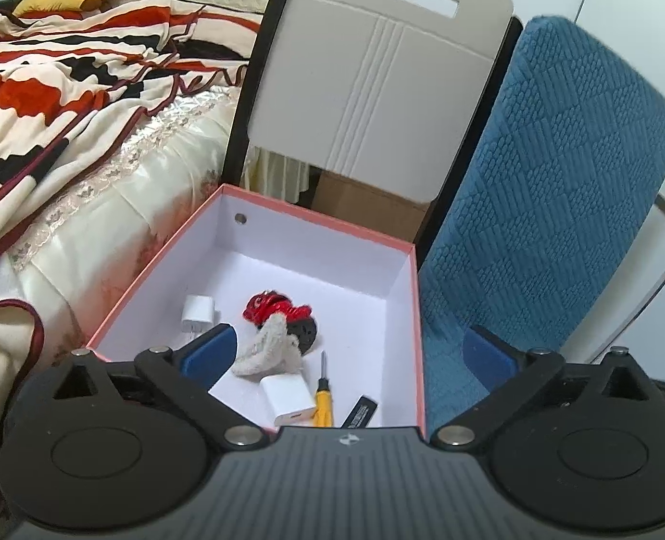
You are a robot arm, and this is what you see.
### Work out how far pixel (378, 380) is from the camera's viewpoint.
Maybe 46 centimetres.

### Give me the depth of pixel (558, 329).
Approximately 55 centimetres.

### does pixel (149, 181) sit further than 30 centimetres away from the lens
Yes

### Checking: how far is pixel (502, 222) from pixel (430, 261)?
Estimated: 12 centimetres.

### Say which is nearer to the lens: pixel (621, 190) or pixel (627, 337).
That's pixel (621, 190).

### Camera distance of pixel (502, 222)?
45 centimetres from the camera.

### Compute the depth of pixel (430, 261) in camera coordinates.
Estimated at 49 centimetres.

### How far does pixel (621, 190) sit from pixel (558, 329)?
About 27 centimetres, straight-line.

